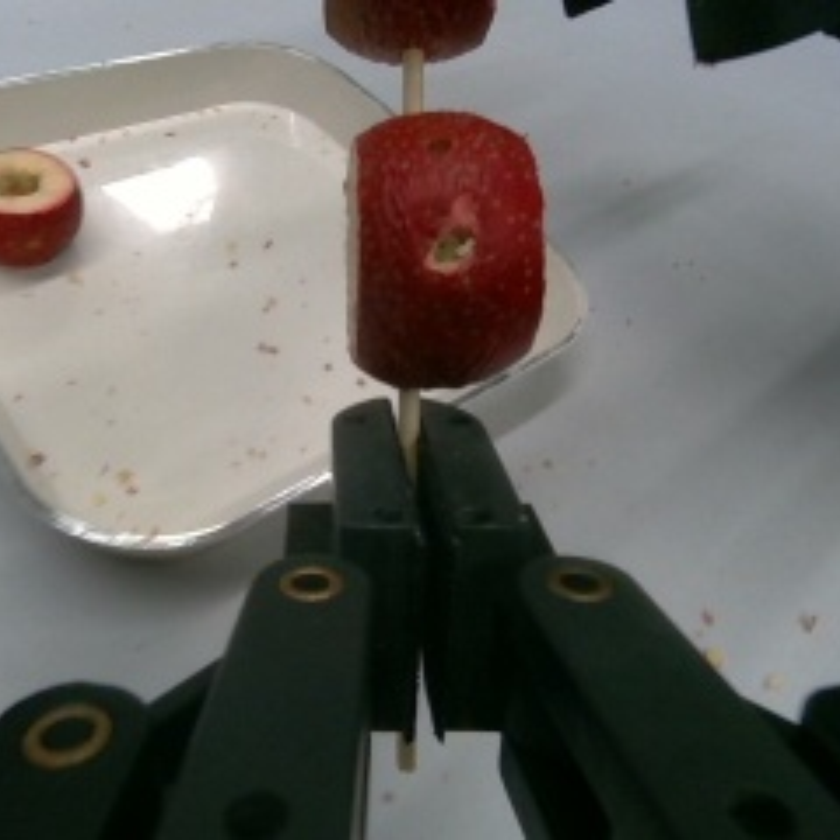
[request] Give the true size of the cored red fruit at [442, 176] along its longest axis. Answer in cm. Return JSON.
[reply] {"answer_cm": 2.6}
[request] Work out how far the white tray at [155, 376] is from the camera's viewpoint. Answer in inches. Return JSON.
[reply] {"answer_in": 6.9}
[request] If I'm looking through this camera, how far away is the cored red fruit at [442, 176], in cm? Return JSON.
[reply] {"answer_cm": 6.8}
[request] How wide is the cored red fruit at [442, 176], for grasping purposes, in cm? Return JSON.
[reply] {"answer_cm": 1.8}
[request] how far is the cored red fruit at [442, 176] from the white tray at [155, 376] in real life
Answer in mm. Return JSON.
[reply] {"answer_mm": 118}
